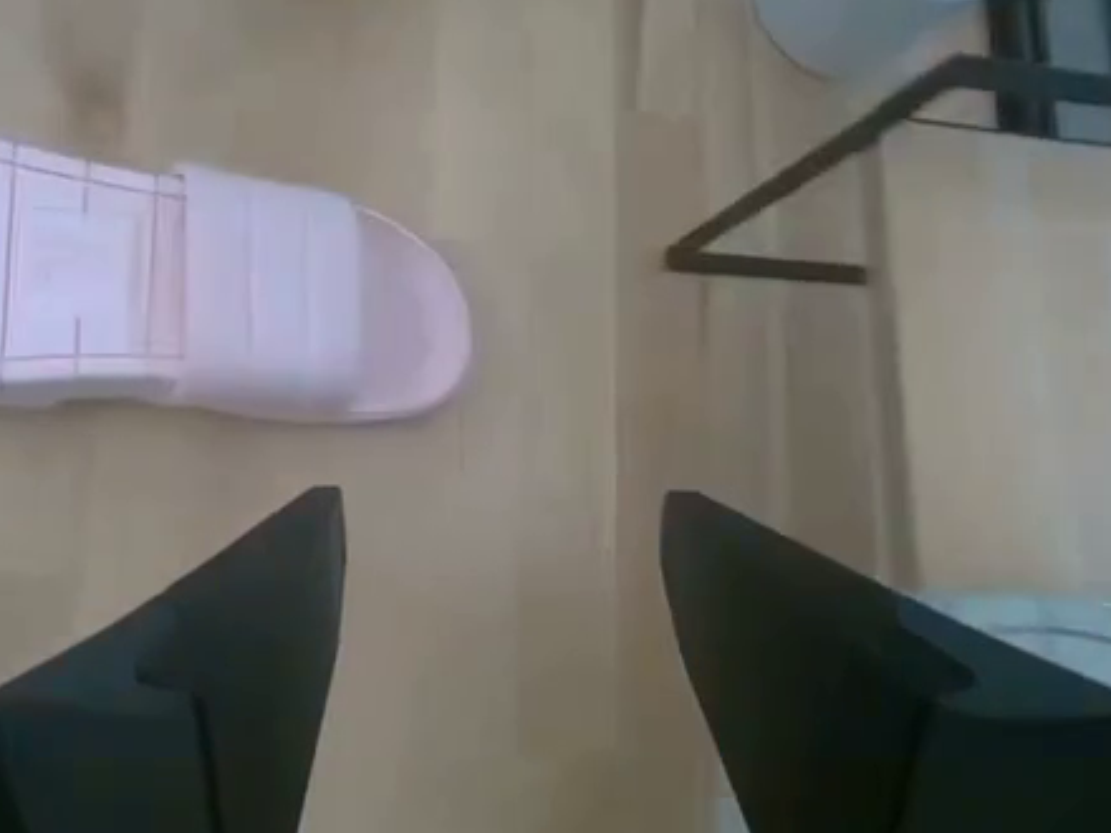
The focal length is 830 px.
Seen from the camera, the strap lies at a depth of 31.3 cm.
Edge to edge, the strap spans 6.7 cm.
